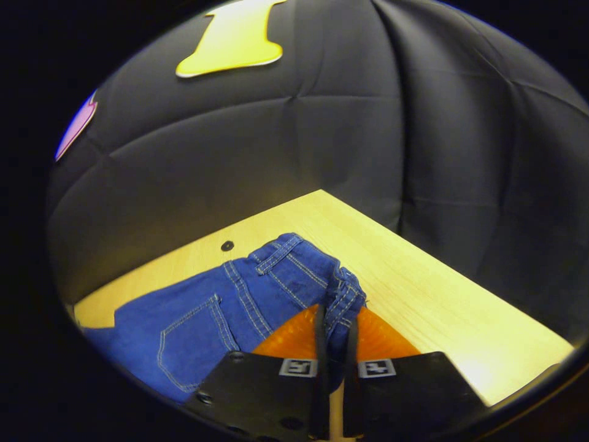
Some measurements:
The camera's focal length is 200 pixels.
Question: Which is nearest the camera out of the black cloth wall at (431, 135) and the back pocket at (191, 337)?
Answer: The back pocket

Question: depth from camera for the table at (443, 294)
No need to be exact.
Answer: 12 centimetres

Question: Tell me the distance from the viewpoint to the point at (381, 341). No need to be exact.
Answer: 8 centimetres

Question: Range to the point at (313, 93)? No need to be exact.
Answer: 26 centimetres

Question: What's the distance to the point at (285, 309) from the camera position? No need to be exact.
Answer: 15 centimetres

Question: how much further is the point at (448, 286) than the point at (353, 372) from the cam
No need to be exact.
Answer: 7 centimetres

